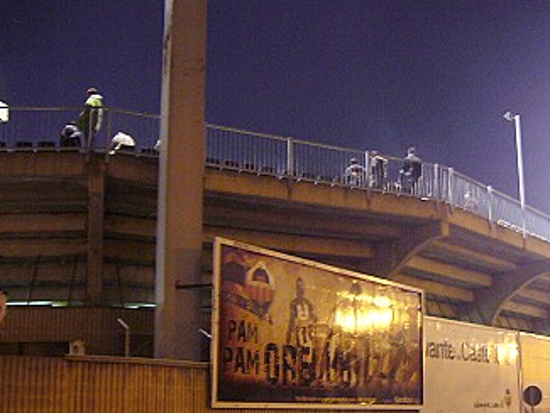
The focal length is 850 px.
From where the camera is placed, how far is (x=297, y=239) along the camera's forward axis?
78.9 feet

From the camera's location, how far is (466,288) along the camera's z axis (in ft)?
104

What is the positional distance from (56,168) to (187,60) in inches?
145

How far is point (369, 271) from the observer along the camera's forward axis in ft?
83.4

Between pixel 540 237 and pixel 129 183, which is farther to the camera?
pixel 540 237

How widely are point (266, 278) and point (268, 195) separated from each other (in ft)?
12.6

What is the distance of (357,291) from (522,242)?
10.0 metres

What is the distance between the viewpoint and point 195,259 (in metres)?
18.1

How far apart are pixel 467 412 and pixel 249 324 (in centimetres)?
1033

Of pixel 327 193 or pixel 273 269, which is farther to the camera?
pixel 327 193

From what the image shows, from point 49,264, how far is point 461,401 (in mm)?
11975

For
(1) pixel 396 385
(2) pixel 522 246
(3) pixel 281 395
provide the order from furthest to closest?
(2) pixel 522 246
(1) pixel 396 385
(3) pixel 281 395

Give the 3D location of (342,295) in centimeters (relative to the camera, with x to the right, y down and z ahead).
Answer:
(159, 210, 2006)

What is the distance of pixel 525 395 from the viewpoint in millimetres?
23501

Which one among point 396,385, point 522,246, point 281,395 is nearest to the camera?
point 281,395

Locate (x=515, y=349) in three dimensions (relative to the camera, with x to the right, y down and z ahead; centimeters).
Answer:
(785, 467, 2715)

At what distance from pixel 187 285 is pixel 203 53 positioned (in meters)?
5.29

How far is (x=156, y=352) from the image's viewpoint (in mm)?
17329

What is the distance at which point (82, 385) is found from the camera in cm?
1417

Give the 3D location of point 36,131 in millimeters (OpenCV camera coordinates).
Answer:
(-5344, -1673, 20151)

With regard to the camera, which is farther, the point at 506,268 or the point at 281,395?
the point at 506,268

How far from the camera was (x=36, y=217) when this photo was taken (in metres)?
21.1

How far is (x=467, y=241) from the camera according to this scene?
26.9 meters
